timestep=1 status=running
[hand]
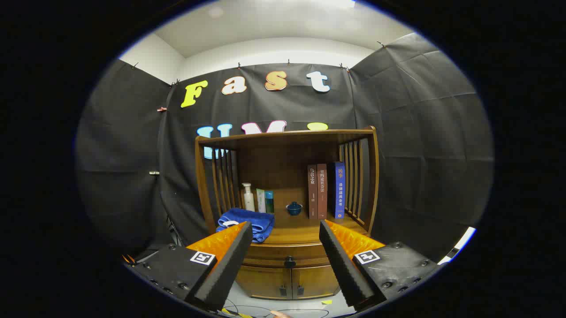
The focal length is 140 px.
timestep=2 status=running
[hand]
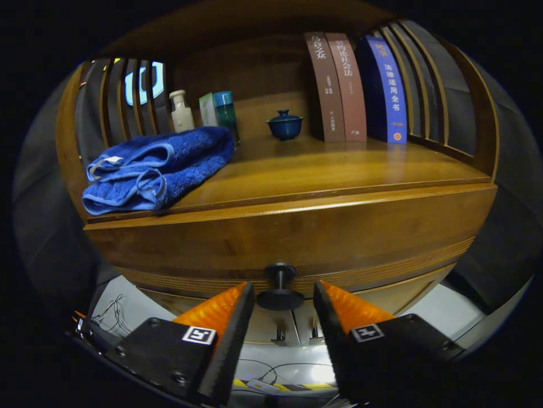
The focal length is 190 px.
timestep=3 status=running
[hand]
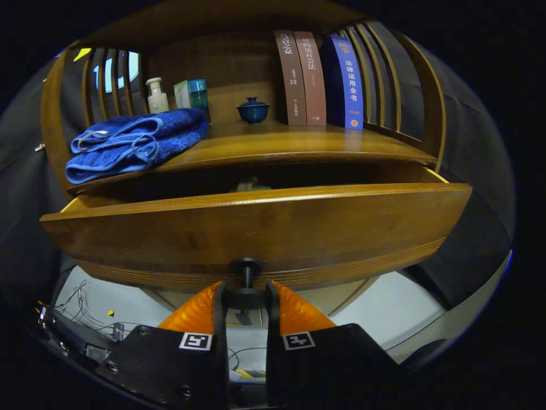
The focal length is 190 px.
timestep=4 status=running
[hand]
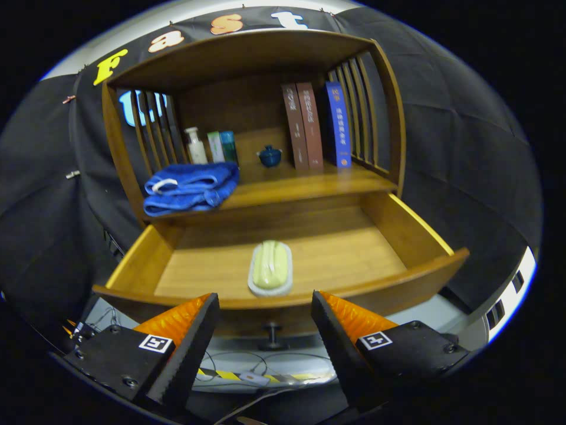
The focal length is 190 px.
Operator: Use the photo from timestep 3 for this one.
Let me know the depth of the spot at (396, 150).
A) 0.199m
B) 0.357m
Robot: A) 0.199m
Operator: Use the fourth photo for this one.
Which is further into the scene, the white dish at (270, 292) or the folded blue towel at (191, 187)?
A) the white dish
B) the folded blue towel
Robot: B) the folded blue towel
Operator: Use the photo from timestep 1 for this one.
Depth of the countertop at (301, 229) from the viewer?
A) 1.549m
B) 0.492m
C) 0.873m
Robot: B) 0.492m
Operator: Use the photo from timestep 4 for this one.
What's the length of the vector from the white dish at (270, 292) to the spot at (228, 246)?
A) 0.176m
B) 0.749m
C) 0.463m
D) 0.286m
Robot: A) 0.176m
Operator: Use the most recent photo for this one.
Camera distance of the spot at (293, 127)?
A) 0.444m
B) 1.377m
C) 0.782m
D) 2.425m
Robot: A) 0.444m
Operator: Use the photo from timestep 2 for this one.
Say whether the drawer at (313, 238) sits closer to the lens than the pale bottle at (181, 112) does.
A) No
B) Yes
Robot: B) Yes
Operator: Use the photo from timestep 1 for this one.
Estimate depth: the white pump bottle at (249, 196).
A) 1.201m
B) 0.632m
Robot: B) 0.632m
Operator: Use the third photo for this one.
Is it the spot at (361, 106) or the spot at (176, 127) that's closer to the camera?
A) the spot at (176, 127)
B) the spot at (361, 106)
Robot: A) the spot at (176, 127)
